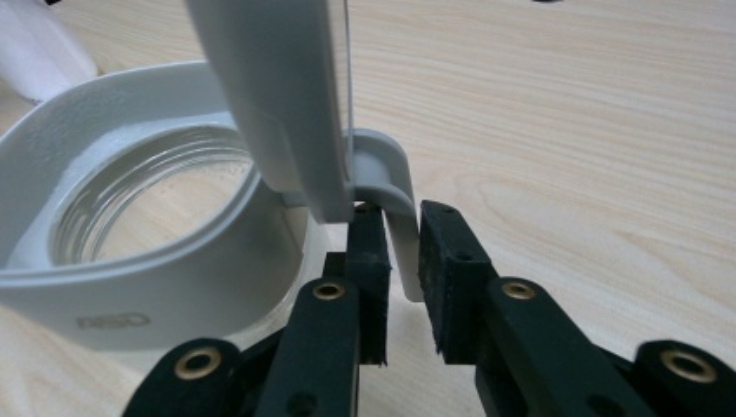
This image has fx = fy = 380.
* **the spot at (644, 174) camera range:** 20 cm.
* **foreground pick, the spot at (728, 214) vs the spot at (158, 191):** The spot at (728, 214).
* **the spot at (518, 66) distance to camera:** 27 cm.
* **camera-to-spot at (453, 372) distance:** 15 cm.
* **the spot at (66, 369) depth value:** 17 cm.
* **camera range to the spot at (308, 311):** 6 cm.
